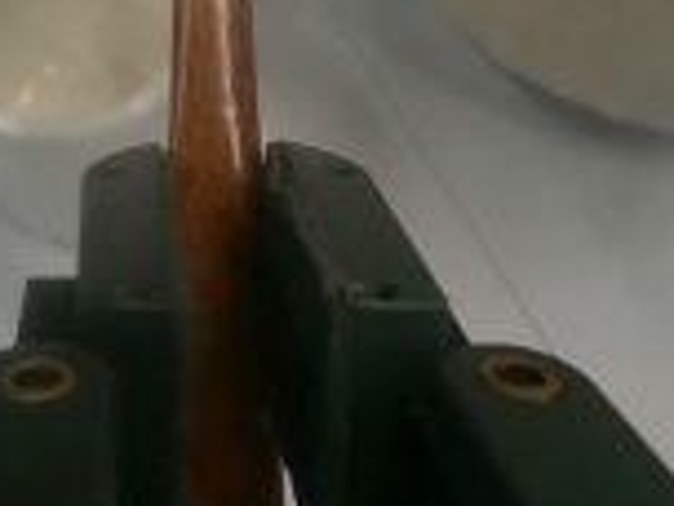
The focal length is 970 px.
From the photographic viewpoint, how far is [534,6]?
22.3 cm

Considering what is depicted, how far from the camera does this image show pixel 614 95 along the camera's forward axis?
0.24 m

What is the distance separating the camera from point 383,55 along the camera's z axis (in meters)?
0.27

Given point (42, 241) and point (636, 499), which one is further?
point (42, 241)

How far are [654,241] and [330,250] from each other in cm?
19.3

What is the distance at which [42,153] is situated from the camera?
18.7 cm

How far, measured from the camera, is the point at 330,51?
27.3 cm

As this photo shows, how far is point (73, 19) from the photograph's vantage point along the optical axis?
233 mm

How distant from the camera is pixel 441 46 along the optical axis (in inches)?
10.88

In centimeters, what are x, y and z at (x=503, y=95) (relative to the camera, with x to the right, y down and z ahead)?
(4.3, -4.3, 27.2)

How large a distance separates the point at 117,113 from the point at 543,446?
134 millimetres

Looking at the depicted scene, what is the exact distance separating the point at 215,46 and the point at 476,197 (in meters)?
0.16

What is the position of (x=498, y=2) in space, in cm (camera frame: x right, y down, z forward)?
(3.6, -5.8, 23.0)

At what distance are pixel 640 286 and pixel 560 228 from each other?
0.074 ft

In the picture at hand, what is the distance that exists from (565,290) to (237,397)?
172 mm

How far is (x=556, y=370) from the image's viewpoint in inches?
3.06

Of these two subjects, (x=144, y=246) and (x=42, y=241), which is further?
(x=42, y=241)

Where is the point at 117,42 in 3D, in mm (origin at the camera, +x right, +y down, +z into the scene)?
(-57, -55, 241)

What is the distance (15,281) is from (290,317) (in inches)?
6.72

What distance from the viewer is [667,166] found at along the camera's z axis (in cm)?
26.9
